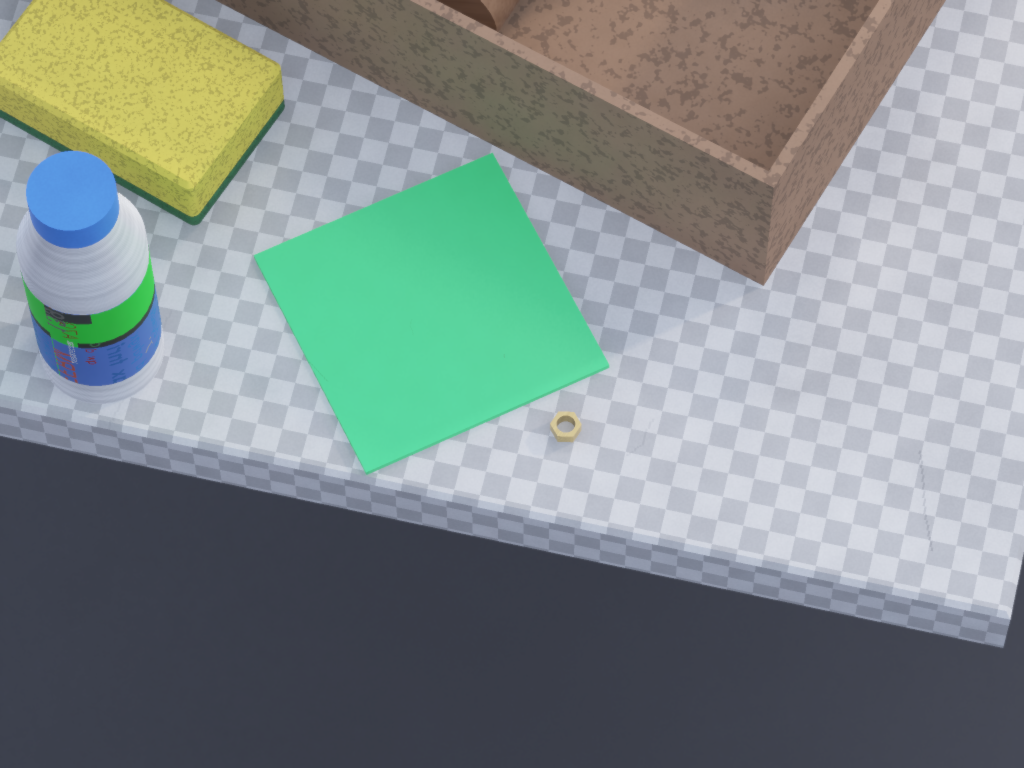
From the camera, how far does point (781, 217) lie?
1.560 m

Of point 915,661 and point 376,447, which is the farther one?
point 915,661

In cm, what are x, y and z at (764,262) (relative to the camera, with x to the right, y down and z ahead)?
(9.0, -4.3, 157.4)

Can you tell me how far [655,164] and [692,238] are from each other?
0.043 metres

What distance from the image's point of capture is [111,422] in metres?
1.568

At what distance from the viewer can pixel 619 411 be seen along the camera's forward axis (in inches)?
61.79

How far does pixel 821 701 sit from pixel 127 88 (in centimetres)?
82.8

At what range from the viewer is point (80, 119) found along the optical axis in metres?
1.586

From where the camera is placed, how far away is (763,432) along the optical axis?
1.566 meters

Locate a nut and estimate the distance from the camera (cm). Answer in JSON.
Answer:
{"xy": [565, 418], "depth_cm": 156.5}

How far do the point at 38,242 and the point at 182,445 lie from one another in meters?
0.114

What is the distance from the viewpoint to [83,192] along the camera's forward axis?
1473 millimetres

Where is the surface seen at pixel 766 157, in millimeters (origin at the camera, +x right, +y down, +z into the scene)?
(92, -82, 1610)

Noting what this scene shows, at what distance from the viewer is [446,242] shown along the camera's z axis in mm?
1596

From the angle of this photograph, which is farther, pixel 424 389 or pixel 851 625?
pixel 851 625

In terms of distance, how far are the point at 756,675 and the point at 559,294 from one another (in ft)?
2.508

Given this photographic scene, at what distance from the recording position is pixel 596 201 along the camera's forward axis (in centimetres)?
160.6
